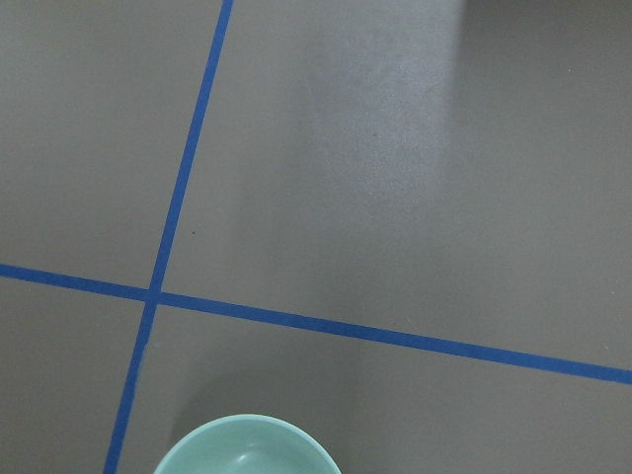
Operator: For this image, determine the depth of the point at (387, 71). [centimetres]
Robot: 40.2 centimetres.
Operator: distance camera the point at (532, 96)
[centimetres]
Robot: 39.1 centimetres.
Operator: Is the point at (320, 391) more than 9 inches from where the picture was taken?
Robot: Yes.
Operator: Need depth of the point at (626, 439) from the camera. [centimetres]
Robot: 33.2 centimetres.
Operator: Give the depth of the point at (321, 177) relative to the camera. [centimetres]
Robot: 38.5 centimetres.
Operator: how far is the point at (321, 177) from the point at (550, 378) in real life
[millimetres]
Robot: 237 millimetres.
